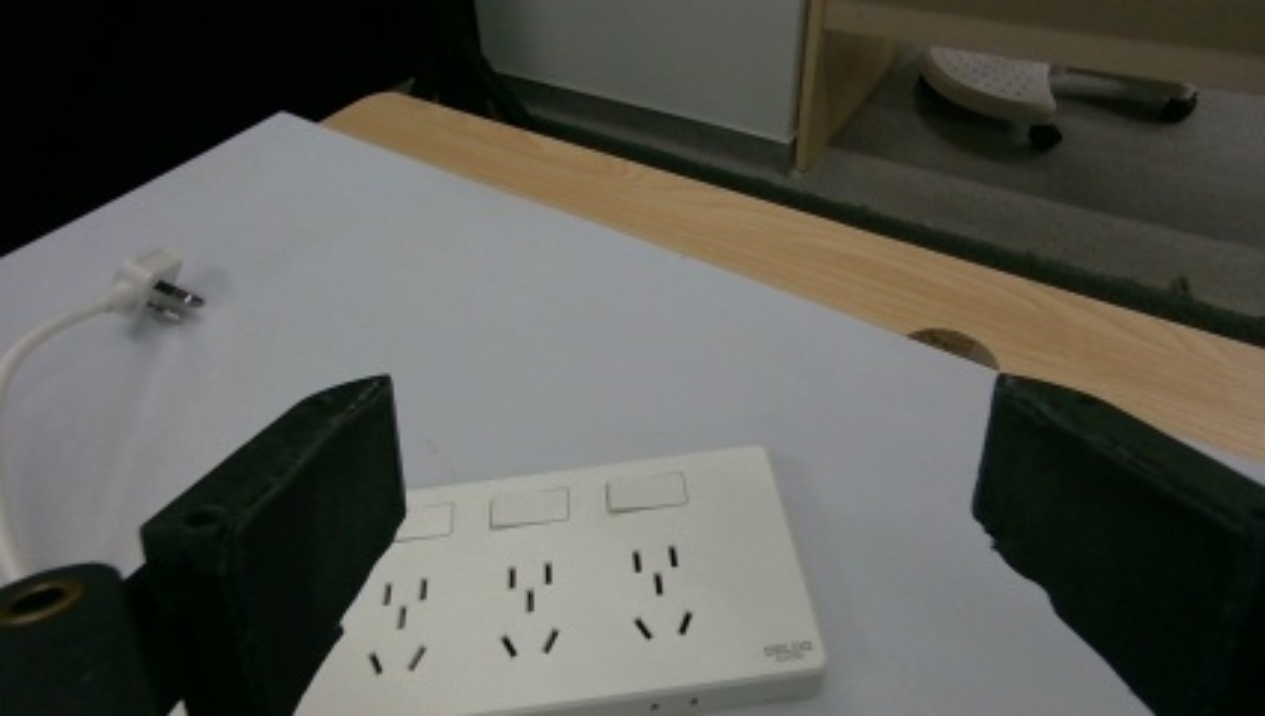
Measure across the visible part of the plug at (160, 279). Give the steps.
Actual size ≈ 3.6 cm
Endpoints: (155, 312), (166, 251)
Size in pixels = √((166 - 155)² + (312 - 251)²) = 62 px
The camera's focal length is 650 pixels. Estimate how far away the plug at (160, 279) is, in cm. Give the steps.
Depth = focal length · actual size / size in pixels = 650 · 3.6 / 62 = 37.7 cm
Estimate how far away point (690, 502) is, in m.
0.238
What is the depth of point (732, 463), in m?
0.248
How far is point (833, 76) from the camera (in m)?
1.460
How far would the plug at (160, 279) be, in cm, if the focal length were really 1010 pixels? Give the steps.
Depth = focal length · actual size / size in pixels = 1010 · 3.6 / 62 = 58.6 cm
